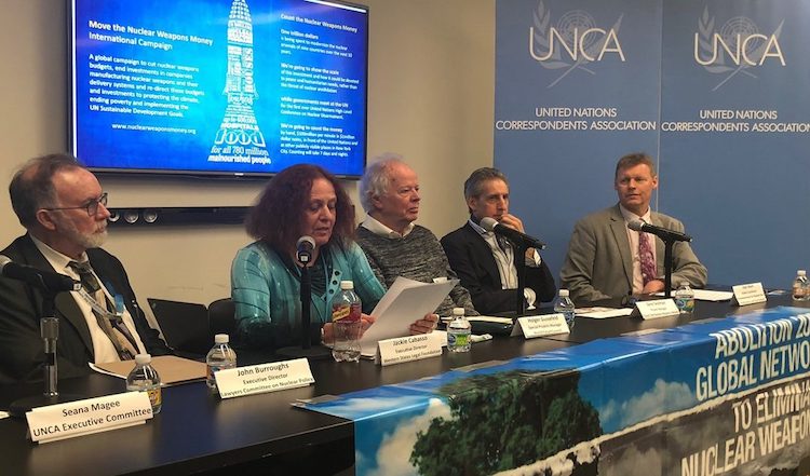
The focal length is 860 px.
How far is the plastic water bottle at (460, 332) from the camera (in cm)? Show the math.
Opposite edges: (459, 307), (458, 352)
Real span ≈ 11.3 cm
Apparent span = √((459 − 458)² + (352 − 307)²) = 45 px
Depth = focal length × real span / apparent span = 860 × 11.3 / 45 = 216.0 cm
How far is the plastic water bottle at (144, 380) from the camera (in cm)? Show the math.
Opposite edges: (151, 357), (152, 411)
Real span ≈ 9.8 cm
Apparent span = √((152 − 151)² + (411 − 357)²) = 54 px
Depth = focal length × real span / apparent span = 860 × 9.8 / 54 = 156.1 cm
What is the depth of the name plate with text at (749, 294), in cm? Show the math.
Opposite edges: (733, 296), (765, 292)
Real span ≈ 12.0 cm
Apparent span = √((765 − 733)² + (296 − 292)²) = 32 px
Depth = focal length × real span / apparent span = 860 × 12.0 / 32 = 322.5 cm
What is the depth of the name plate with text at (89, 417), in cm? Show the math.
Opposite edges: (27, 427), (151, 404)
Real span ≈ 20.2 cm
Apparent span = √((151 − 27)² + (427 − 404)²) = 126 px
Depth = focal length × real span / apparent span = 860 × 20.2 / 126 = 137.9 cm
